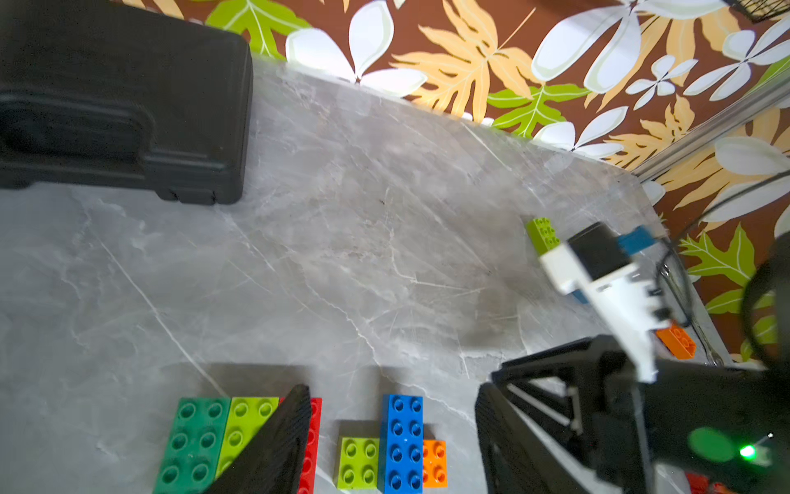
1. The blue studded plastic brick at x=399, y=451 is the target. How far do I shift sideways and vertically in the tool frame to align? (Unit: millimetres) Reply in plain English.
In the tool frame, pointing the fingers straight at the blue studded plastic brick at x=399, y=451 calls for a shift of 5 millimetres right and 148 millimetres down.
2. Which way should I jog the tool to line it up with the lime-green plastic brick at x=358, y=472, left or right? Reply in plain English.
For alignment with the lime-green plastic brick at x=358, y=472, the direction of travel is left.
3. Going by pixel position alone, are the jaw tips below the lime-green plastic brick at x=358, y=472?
No.
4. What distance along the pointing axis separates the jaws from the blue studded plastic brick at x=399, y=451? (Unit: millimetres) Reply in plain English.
Counting only the direction the gripper points, the blue studded plastic brick at x=399, y=451 is ahead of the jaw tips by 64 millimetres.
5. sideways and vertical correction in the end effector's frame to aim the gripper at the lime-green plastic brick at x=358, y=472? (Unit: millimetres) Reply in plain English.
Aligning the claw with the lime-green plastic brick at x=358, y=472 in the gripper's frame takes 28 millimetres left and 164 millimetres down.
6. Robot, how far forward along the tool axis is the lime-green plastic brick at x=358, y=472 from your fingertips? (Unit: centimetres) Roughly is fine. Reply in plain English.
Along where the gripper points, the separation between its tips and the lime-green plastic brick at x=358, y=472 is 6 centimetres.
